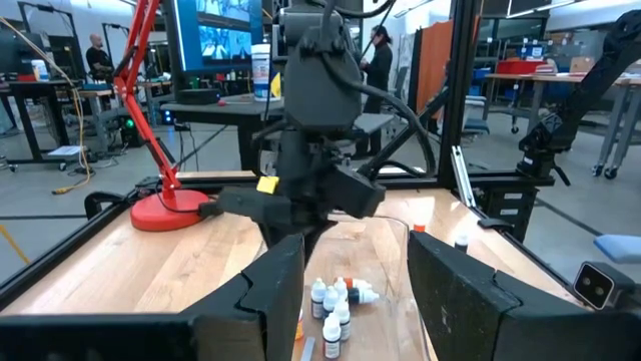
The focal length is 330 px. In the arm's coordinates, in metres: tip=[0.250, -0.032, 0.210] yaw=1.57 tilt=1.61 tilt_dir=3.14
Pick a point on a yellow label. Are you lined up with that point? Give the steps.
Yellow label: at (267, 182)
Spot straight below the gripper: below the picture
Gap right in the picture ≈ -0.064 m
Gap up in the picture ≈ 0.209 m
Picture right, in the arm's axes = (cos(yaw), sin(yaw)) = (cos(1.57), sin(1.57)) = (0.001, 1.000)
Picture up, in the arm's axes = (-sin(yaw), cos(yaw)) = (-1.000, 0.001)
Move = gap right × picture right + gap up × picture up = -0.064 × (0.001, 1.000) + 0.209 × (-1.000, 0.001) = (-0.209, -0.064) m
New position = tip + move = (0.250, -0.032) + (-0.209, -0.064) = (0.041, -0.096) m
Length of the move = √((-0.209)² + (-0.064)²) = 0.219 m
Lined up (within 0.02 m)? 0.219 ≥ 0.02, so no
